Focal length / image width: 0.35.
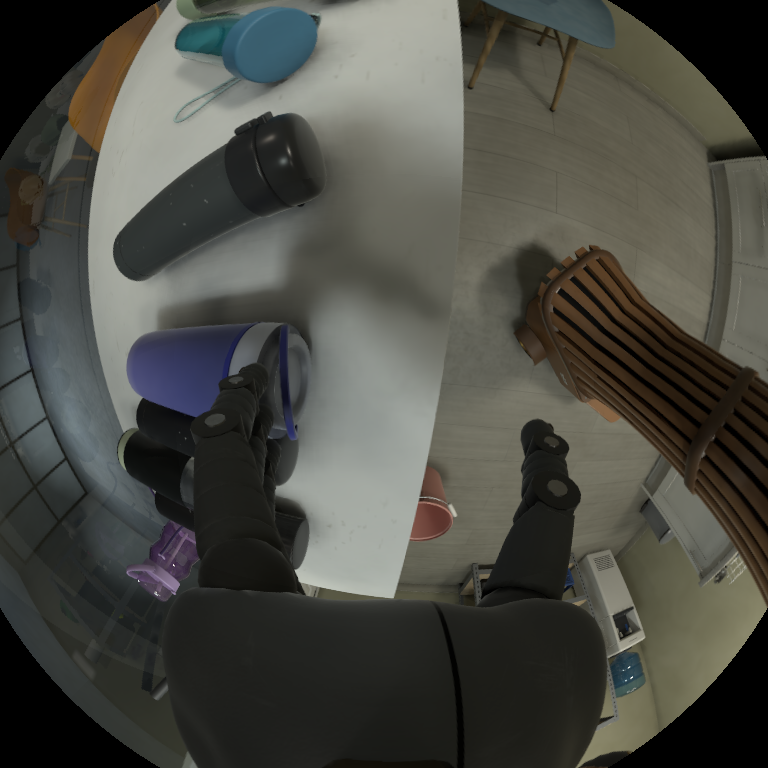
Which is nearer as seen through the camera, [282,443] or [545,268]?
[282,443]

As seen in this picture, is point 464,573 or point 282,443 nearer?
point 282,443

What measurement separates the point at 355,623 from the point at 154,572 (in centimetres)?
54.8

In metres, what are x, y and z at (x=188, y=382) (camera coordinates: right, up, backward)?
(-0.133, 0.001, -0.149)

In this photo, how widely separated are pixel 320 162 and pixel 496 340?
3.006 ft

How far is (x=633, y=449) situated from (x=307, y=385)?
1776 mm

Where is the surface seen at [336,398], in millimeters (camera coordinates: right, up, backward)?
(-41, -13, -229)

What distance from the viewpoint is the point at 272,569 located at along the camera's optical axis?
35mm

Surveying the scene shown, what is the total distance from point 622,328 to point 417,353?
644mm

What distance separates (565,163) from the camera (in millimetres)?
599

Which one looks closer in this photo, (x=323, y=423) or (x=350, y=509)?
(x=323, y=423)

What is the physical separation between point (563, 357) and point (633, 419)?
0.276 m

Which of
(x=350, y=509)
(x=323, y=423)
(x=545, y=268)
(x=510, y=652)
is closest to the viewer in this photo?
(x=510, y=652)

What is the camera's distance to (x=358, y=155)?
0.147 m

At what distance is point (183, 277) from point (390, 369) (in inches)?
8.71

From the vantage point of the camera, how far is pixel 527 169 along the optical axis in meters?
0.646

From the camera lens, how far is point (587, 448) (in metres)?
1.071

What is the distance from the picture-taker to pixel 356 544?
319mm

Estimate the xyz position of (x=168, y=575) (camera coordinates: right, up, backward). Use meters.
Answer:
(-0.381, -0.339, -0.275)

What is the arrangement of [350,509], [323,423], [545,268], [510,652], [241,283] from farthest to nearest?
[545,268] → [350,509] → [323,423] → [241,283] → [510,652]

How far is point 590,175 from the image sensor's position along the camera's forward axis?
593 millimetres

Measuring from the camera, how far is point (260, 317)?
206 mm

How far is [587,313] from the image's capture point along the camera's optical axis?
0.536 metres
